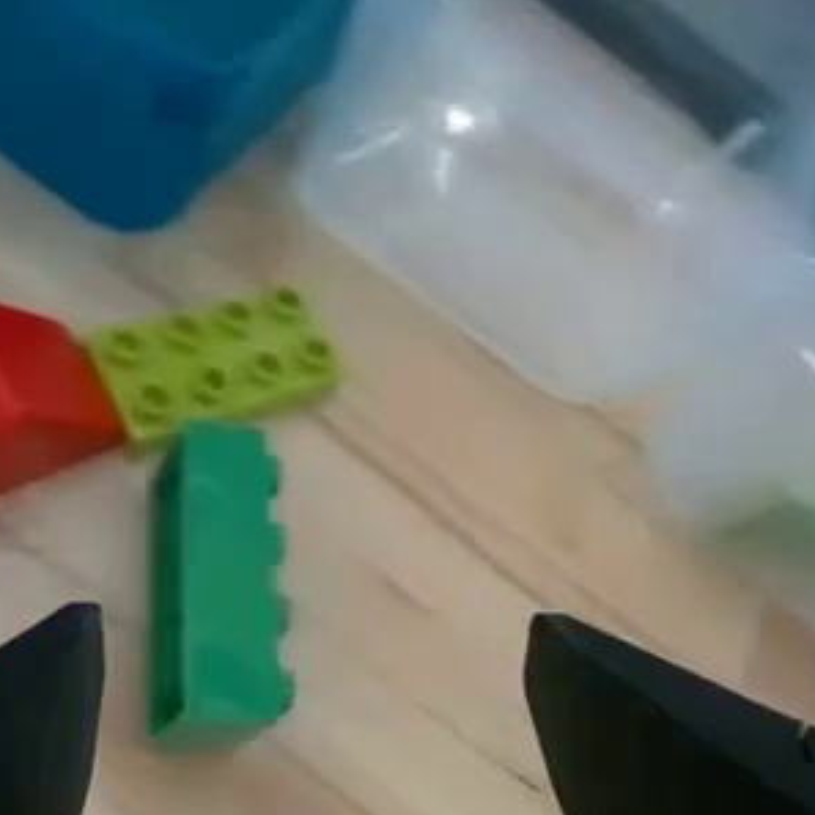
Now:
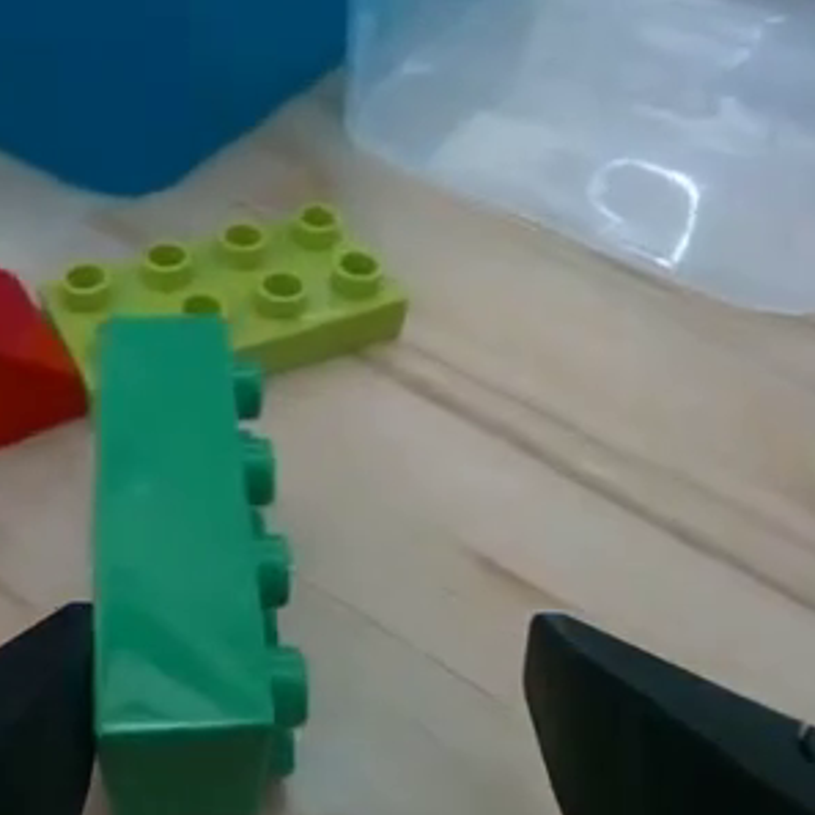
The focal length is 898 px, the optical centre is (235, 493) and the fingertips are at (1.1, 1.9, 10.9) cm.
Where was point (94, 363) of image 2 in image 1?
[138, 418]
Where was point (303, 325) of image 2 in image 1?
[276, 390]
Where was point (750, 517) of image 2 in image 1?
[534, 554]
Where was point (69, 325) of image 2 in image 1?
[115, 379]
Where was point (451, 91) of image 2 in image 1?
[386, 183]
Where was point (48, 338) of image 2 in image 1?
[102, 392]
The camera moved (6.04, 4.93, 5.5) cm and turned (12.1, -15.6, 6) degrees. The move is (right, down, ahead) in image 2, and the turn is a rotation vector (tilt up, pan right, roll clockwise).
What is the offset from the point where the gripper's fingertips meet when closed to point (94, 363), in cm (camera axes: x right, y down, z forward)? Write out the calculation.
Match in image 1: (138, 418)
Lens distortion: small
Without the rotation = (138, 418) rotated by (-12.1, 15.6, -6) degrees = (388, 607)
Disparity in x = 388 - 94 = 294 px
Pixels from centre = 388 - 235 = 153 px
Depth = (focal length × move right - pixels from centre × move ahead) / disparity = (898 × 6.04 - 153 × 5.5) / 294 = (5423.92 - 841.5) / 294 = 4582.42 / 294 = 15.6 cm
Right of the camera = (x - centre x) × depth / focal length = (94 - 235) × 15.6 / 898 = -2.4 cm
Down from the camera = (y - centre y) × depth / focal length = (363 - 493) × 15.6 / 898 = -2.3 cm
Offset = (right, down, depth) - fingertips = (-2.4, -2.3, 15.6) - (1.1, 1.9, 10.9) = (-3.5, -4.2, 4.7) cm
Between the fingers? no
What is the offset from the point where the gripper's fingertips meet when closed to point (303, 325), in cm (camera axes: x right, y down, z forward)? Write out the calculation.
Match in image 1: (276, 390)
Lens distortion: small
Without the rotation = (276, 390) rotated by (-12.1, 15.6, -6) degrees = (529, 564)
Disparity in y = 564 - 325 = 239 px
Pixels from centre = 564 - 493 = 71 px
Depth = (focal length × move down - pixels from centre × move ahead) / disparity = (898 × 4.93 - 71 × 5.5) / 239 = (4427.14 - 390.5) / 239 = 4036.64 / 239 = 16.9 cm
Right of the camera = (x - centre x) × depth / focal length = (303 - 235) × 16.9 / 898 = 1.3 cm
Down from the camera = (y - centre y) × depth / focal length = (325 - 493) × 16.9 / 898 = -3.2 cm
Offset = (right, down, depth) - fingertips = (1.3, -3.2, 16.9) - (1.1, 1.9, 10.9) = (0.2, -5.1, 6.0) cm
Between the fingers? no
